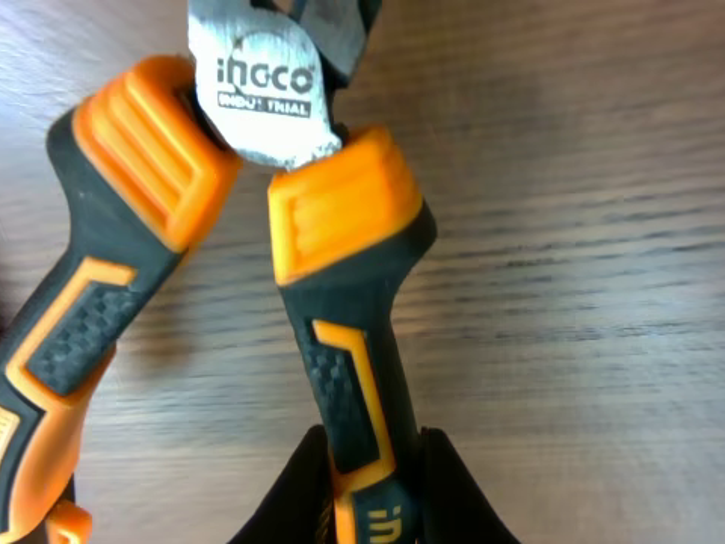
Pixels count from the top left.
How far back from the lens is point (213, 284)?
10.1 centimeters.
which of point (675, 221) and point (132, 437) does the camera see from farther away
Point (132, 437).
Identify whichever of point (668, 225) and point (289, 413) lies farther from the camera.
Point (289, 413).
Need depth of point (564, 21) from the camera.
7.2 centimeters.
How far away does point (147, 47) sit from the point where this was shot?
7.9 centimeters.
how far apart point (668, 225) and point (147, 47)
9.5 centimeters.
